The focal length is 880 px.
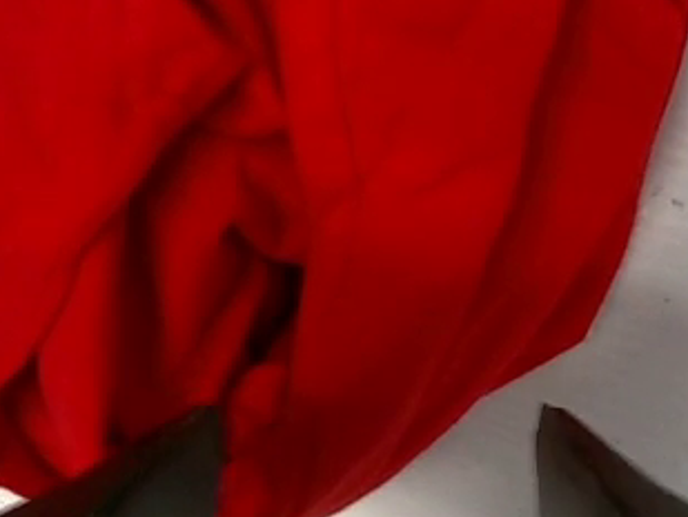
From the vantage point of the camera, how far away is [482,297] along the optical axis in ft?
0.525

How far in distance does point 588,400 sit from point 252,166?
0.338 feet

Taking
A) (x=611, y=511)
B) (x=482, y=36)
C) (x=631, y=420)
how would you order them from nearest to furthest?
(x=611, y=511)
(x=482, y=36)
(x=631, y=420)

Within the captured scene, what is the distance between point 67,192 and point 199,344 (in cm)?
4.0

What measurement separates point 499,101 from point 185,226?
61mm

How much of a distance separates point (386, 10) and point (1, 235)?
0.077 metres

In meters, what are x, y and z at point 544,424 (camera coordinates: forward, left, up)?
(0.136, -0.032, -0.026)

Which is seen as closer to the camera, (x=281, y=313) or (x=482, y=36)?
(x=482, y=36)

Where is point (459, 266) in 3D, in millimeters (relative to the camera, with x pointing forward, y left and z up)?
(152, -20, -1)

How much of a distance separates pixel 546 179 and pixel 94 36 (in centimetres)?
8.1

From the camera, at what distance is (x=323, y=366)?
0.161m

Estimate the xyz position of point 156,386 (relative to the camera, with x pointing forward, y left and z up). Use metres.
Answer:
(0.174, 0.037, -0.025)

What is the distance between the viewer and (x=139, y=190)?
0.518ft

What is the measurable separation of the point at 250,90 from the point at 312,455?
6.8cm

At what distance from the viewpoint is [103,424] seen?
165 millimetres

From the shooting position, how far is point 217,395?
178 mm

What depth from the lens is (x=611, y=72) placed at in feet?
0.523

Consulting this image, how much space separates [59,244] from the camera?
0.155 m

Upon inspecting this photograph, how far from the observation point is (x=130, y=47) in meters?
0.146

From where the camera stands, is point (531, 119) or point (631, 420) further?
point (631, 420)

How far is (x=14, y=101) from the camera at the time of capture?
15.0 centimetres

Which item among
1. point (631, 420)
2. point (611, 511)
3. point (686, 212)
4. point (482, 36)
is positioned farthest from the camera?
point (631, 420)

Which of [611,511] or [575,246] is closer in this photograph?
[611,511]
